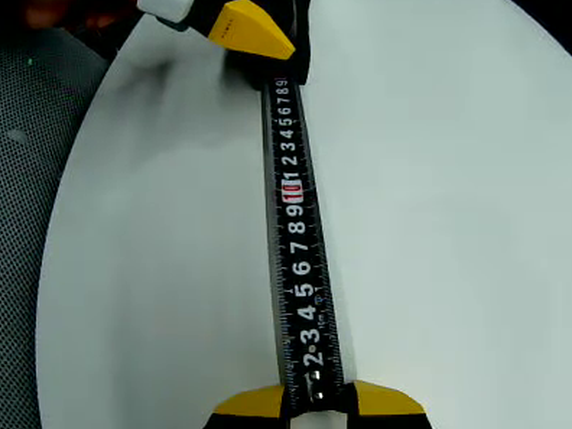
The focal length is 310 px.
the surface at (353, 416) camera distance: 0.077 m
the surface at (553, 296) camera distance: 0.112 m
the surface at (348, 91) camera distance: 0.194 m
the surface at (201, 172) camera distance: 0.177 m
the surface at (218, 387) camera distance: 0.122 m
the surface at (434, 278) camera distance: 0.130 m
